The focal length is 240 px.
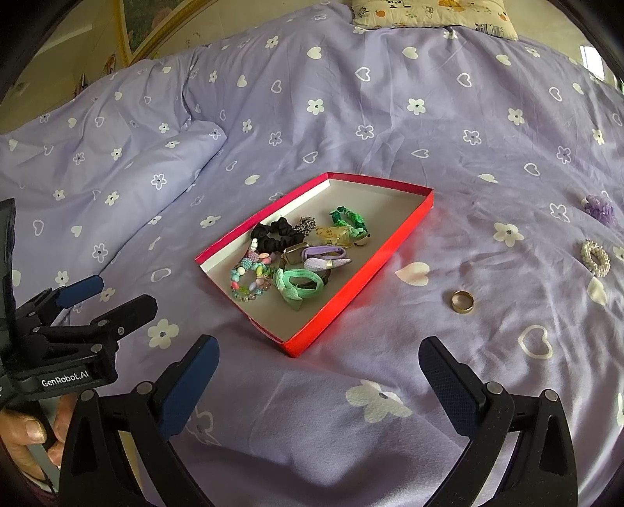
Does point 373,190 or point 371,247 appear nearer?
point 371,247

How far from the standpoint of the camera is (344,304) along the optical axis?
8.28 inches

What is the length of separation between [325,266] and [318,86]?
19.07 inches

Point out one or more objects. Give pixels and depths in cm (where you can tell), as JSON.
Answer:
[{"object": "gold ring", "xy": [463, 301]}, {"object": "bead bracelet", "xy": [249, 277]}, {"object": "black scrunchie", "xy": [272, 233]}, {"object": "green bow tie", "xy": [298, 286]}, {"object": "patterned pillow", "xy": [429, 14]}, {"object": "purple flowered duvet", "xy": [390, 116], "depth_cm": 43.9}]

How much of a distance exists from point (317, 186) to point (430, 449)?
0.416 m

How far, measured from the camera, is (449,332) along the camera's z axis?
16.9 centimetres

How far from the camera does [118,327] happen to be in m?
0.102

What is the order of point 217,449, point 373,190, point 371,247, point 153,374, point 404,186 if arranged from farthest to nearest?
1. point 373,190
2. point 404,186
3. point 371,247
4. point 153,374
5. point 217,449

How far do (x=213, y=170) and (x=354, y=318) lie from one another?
24.66 inches

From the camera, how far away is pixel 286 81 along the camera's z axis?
0.476 m

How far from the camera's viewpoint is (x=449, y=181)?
1.083 feet

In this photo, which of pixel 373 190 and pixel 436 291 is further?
pixel 373 190

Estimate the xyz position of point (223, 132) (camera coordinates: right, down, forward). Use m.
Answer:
(-0.303, -0.438, 0.648)

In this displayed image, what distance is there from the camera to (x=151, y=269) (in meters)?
0.347

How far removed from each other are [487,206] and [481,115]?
0.953 feet

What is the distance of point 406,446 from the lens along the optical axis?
0.302 ft

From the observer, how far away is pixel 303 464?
10.1cm

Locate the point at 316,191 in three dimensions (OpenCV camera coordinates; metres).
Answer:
(-0.002, -0.138, 0.419)
